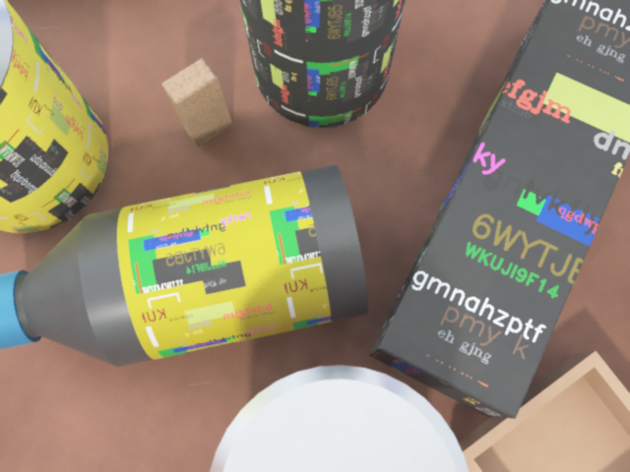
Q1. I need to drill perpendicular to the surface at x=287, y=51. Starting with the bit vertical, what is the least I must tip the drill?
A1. approximately 90°

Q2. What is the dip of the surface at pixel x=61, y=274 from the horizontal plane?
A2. approximately 34°

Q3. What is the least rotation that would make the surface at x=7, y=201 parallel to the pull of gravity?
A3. approximately 0°

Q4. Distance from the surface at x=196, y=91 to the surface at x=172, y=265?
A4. approximately 77 mm

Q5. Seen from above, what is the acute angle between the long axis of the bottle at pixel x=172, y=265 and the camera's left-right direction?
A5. approximately 12°

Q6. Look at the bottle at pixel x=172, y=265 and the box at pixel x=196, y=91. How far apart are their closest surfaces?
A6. approximately 35 mm

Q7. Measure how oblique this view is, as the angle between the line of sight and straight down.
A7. approximately 13°

